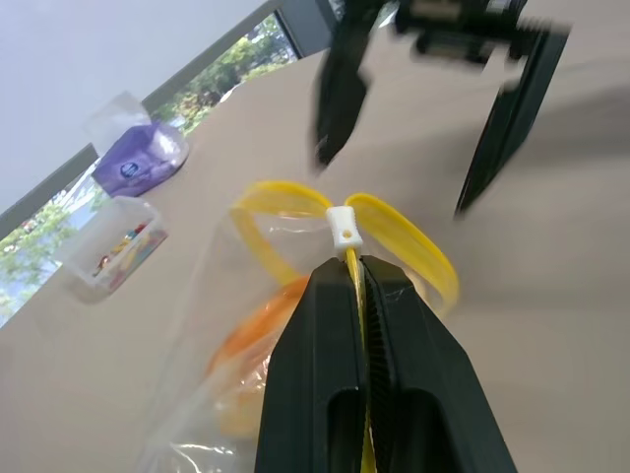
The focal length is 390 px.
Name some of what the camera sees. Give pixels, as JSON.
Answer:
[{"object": "round yellow-orange snack", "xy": [258, 339]}]

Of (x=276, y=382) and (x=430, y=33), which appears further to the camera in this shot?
(x=430, y=33)

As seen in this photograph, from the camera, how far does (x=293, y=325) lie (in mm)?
72

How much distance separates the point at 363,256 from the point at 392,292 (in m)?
0.023

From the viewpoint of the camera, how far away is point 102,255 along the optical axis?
0.407m

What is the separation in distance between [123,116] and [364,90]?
0.433 m

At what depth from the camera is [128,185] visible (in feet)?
1.643

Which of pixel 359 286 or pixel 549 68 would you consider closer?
pixel 359 286

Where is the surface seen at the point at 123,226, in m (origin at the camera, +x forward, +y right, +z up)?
(0.428, -0.209, 0.018)

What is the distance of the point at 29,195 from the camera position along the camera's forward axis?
22.81 inches

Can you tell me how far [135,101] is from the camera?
0.500m

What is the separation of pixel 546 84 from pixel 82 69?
69.5 cm

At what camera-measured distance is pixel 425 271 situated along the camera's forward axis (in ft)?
0.505

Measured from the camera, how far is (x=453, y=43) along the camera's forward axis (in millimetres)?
171

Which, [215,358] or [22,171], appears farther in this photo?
[22,171]

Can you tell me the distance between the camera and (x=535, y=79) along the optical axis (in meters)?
0.141

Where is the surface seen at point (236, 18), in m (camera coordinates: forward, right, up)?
(0.813, -0.163, 0.473)

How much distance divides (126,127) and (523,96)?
19.45 inches
